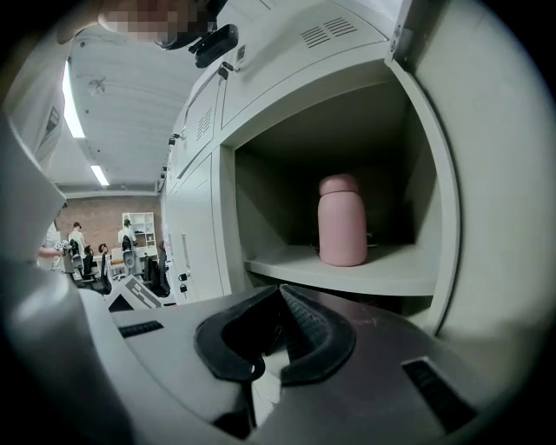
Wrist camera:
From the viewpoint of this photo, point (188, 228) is 30 cm away.
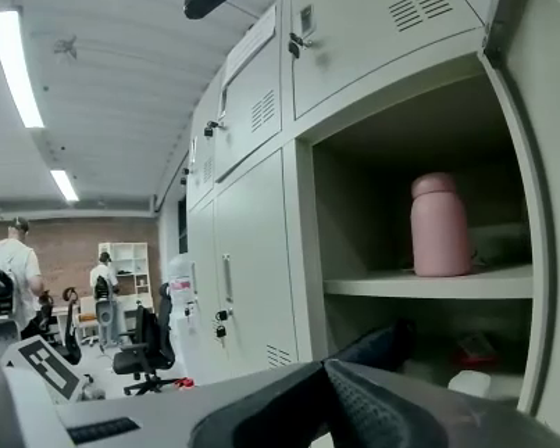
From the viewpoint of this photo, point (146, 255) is 441 cm away.
